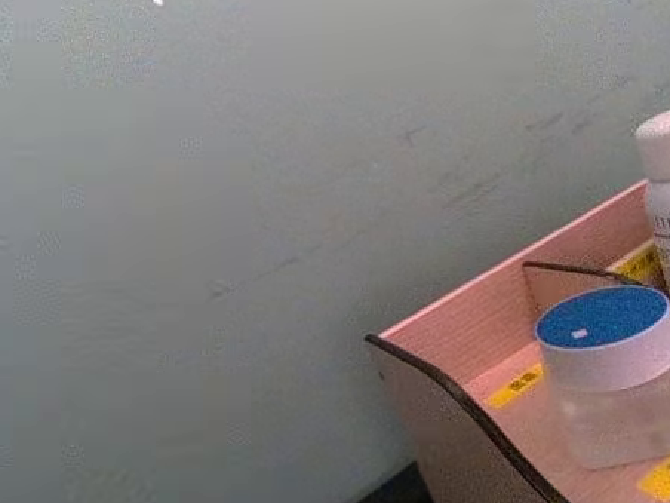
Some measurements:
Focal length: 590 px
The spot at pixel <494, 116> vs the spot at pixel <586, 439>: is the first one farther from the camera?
Yes.
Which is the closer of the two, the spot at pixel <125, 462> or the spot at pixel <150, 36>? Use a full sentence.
Between the spot at pixel <125, 462> and the spot at pixel <150, 36>, the one that comes first in depth is the spot at pixel <150, 36>.
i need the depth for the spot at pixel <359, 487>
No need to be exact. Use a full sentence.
In camera coordinates, the spot at pixel <359, 487> has a depth of 18 inches.
